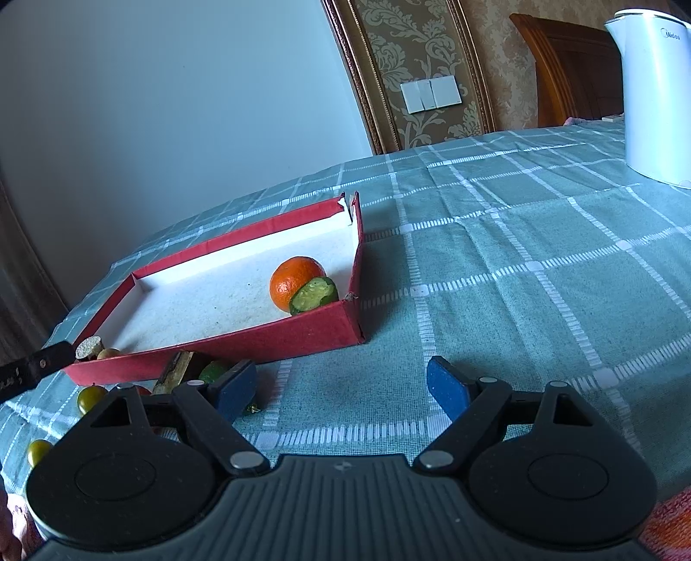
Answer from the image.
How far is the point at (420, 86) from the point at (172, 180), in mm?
I get 756 millimeters.
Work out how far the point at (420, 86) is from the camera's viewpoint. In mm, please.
The camera is 748 millimeters from the point at (420, 86).
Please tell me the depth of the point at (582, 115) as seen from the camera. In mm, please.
Around 748 millimeters.
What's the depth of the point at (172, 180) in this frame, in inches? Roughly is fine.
Estimated at 32 inches.
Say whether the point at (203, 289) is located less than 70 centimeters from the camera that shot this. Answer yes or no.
Yes
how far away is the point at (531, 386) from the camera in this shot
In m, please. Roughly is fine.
Somewhere near 0.13 meters.
